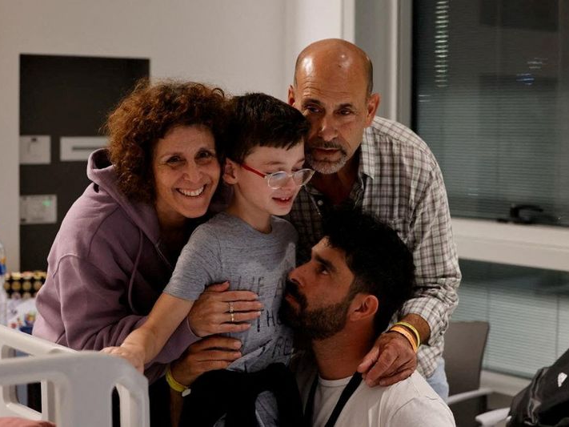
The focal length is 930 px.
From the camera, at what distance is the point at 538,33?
3734mm

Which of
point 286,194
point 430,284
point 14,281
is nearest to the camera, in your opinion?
point 286,194

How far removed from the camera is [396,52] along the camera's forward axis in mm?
4190

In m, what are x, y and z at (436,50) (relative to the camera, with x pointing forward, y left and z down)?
(4.15, -0.67, -0.72)

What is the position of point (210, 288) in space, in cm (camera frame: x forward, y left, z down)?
(191, 15, 15)

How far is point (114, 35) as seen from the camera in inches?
160

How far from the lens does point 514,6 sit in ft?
12.5

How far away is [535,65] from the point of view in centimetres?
376

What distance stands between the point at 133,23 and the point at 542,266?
79.5 inches

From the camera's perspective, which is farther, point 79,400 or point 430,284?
point 430,284

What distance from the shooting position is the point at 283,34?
446 cm

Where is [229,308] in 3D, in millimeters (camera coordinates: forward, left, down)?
(1886, 112, 191)

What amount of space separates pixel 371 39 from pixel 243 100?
2.30 metres

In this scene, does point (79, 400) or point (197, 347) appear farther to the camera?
point (197, 347)

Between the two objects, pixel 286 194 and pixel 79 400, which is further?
pixel 286 194

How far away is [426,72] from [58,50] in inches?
63.6

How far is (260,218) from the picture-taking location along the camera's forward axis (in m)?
2.00

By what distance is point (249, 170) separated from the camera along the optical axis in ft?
6.32

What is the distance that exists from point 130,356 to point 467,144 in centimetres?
266

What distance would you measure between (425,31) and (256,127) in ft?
8.03

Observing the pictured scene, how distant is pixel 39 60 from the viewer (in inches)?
160

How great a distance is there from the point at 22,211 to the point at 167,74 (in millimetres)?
879

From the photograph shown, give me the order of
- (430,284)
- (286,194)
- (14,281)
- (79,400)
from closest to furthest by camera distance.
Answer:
(79,400)
(286,194)
(430,284)
(14,281)
